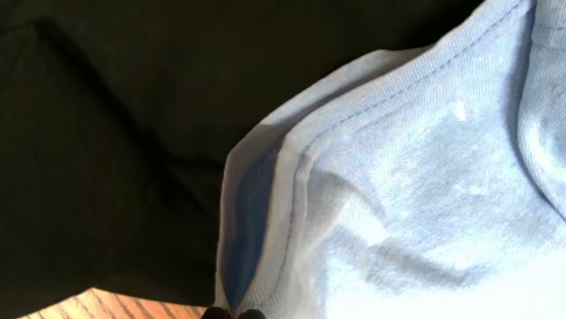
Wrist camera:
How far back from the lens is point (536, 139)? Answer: approximately 16.1 centimeters
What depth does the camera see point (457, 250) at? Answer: approximately 16.9 centimeters
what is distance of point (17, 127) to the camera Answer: approximately 13.5 centimeters
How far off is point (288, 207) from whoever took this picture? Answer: approximately 15.0 centimeters
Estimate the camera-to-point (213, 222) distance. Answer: approximately 16.4 centimeters
